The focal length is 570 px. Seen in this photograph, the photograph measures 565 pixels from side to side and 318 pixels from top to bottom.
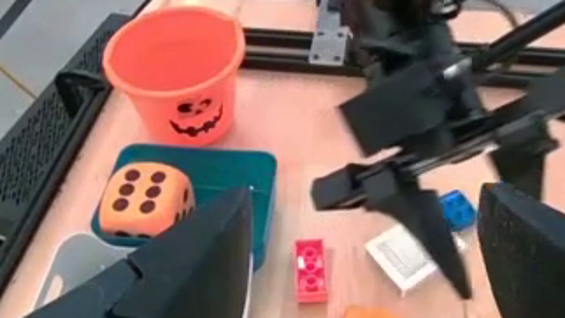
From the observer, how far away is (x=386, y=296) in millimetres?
606

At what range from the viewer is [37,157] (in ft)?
3.663

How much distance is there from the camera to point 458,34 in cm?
86.2

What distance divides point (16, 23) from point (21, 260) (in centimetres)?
193.8

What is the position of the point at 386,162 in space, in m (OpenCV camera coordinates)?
(0.065, 0.002, 0.352)

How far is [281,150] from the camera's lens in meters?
0.742

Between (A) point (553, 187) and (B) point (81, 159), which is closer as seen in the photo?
(A) point (553, 187)

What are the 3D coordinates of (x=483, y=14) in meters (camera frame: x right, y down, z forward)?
(0.326, -0.233, 0.888)

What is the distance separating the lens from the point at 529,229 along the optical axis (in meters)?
0.085

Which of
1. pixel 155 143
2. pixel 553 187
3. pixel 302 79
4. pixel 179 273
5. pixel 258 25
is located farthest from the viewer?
pixel 258 25

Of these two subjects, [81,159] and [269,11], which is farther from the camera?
[269,11]

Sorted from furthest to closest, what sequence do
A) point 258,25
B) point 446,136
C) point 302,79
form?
point 258,25
point 302,79
point 446,136

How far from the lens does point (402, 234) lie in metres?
0.634

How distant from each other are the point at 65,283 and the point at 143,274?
21.93 inches

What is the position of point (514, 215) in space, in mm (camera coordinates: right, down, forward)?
(37, 9, 89)

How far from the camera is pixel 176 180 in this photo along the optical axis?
2.016ft

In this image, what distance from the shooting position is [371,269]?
0.628m

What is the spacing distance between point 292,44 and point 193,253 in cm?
80.6

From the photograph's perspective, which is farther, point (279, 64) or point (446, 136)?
point (279, 64)

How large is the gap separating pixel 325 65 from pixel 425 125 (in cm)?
54.9

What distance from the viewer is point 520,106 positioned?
0.302 m

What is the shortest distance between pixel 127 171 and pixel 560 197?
19.86 inches

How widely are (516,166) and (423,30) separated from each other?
0.311 feet
